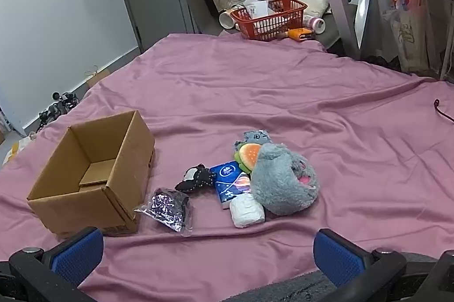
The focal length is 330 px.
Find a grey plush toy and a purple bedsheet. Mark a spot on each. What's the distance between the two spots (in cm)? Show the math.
Grey plush toy: pixel (284, 181), depth: about 41.8 cm
Purple bedsheet: pixel (406, 181), depth: about 42.9 cm
Offset in the image plane: about 20.1 cm
Depth offset = 42.9 - 41.8 = 1.1 cm
Straight-line distance = sqrt(offset in the image plane^2 + depth offset^2) = sqrt(20.1^2 + 1.1^2) = 20.1 cm
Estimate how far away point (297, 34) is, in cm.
85.9
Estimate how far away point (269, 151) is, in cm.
45.2
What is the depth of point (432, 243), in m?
0.351
